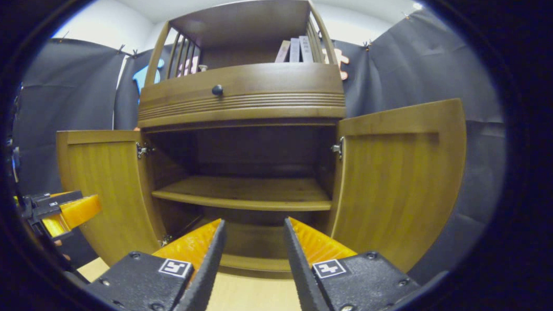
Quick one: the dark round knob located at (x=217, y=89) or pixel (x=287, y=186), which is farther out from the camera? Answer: pixel (x=287, y=186)
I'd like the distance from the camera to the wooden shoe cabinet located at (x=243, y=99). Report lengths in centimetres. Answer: approx. 32.5 centimetres
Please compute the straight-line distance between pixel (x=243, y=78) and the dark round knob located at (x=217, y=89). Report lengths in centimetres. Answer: approx. 6.3 centimetres
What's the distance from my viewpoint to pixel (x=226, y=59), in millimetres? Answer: approx. 649 millimetres
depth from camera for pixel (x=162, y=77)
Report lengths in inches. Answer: approx. 25.8 inches
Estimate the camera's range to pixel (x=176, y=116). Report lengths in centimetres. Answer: approx. 33.1 centimetres
